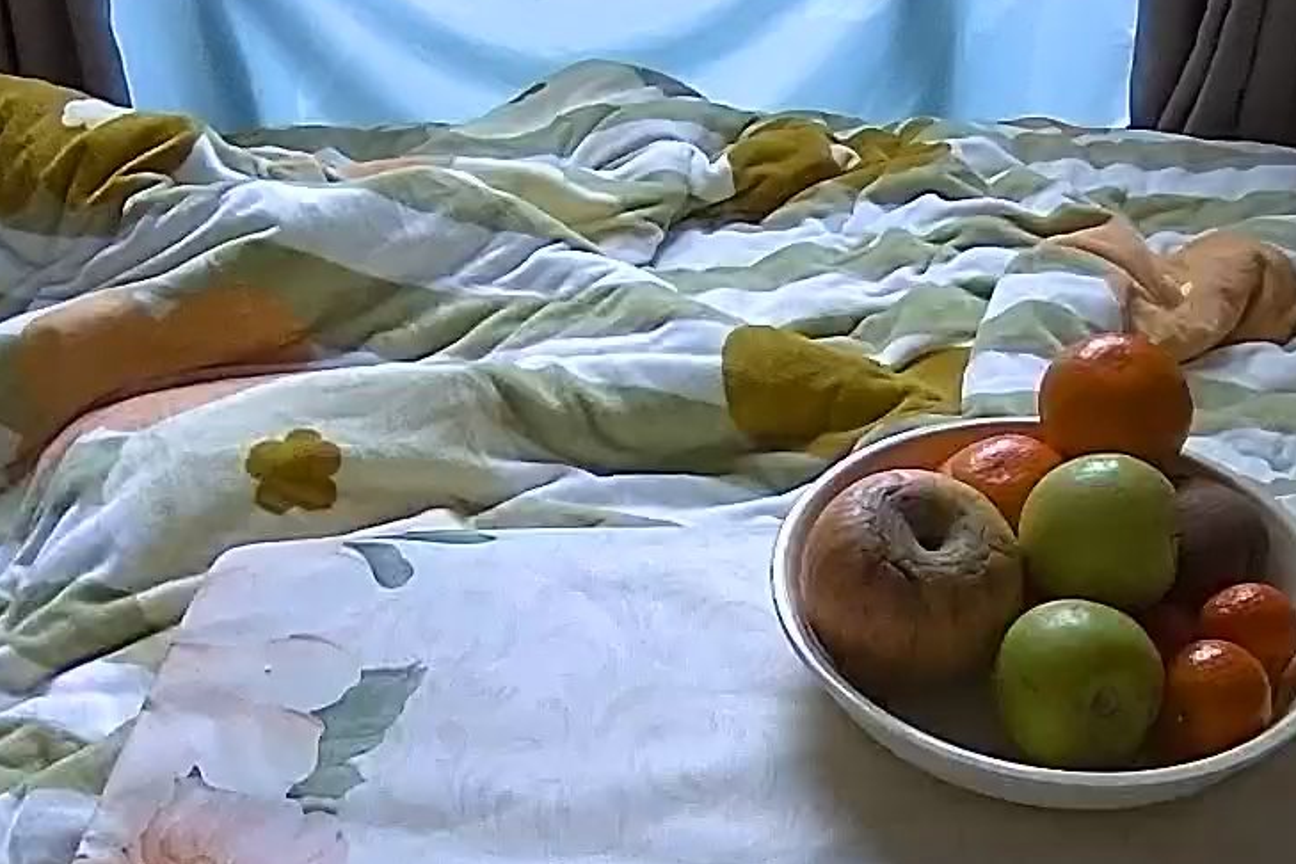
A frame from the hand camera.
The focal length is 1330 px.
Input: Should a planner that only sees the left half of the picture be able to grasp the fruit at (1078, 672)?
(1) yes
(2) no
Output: (2) no
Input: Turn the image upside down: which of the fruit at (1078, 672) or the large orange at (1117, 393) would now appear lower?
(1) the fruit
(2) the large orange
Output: (2) the large orange
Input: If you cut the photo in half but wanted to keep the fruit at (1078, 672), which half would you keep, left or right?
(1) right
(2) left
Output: (1) right
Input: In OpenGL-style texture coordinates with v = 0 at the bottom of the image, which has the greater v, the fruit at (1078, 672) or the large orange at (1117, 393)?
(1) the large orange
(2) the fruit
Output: (1) the large orange
